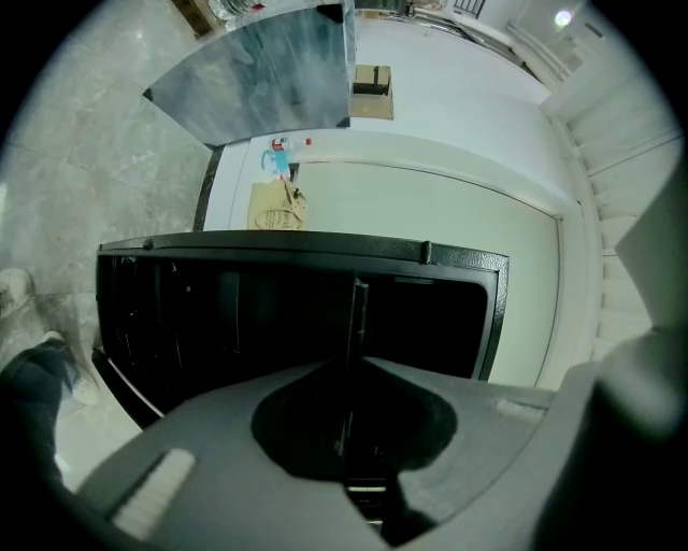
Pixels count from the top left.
**Depth to point (320, 263), please. Report lengths in cm.**
About 14.4 cm.

**What's the depth of point (254, 184) in this frame, in cm?**
It's 62.9 cm away.

**Okay, point (290, 255) versus point (378, 146): which one's closer to the camera?**
Pretty sure it's point (290, 255).

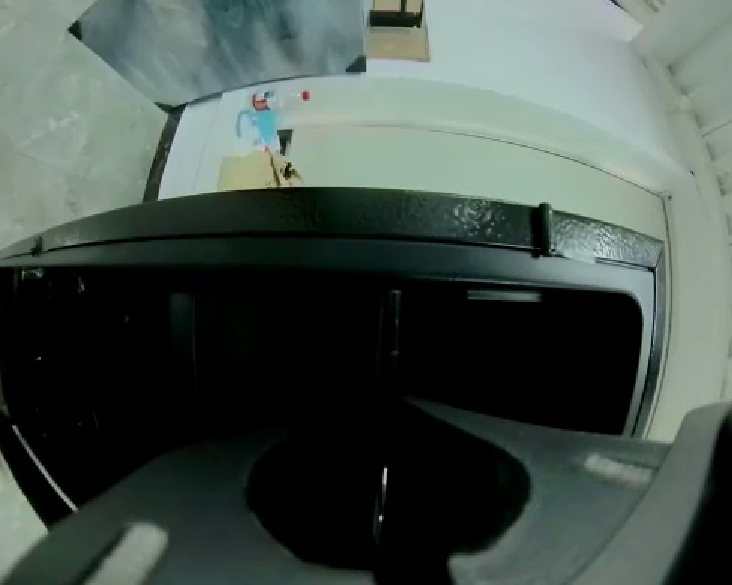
**Depth to point (492, 239), please. Report lengths in cm.**
About 8.0 cm.

**What's the depth of point (231, 197) in this frame, in cm?**
It's 8.3 cm away.

**Okay, point (372, 110) versus point (294, 261): which one's closer to the camera?**
Pretty sure it's point (294, 261).

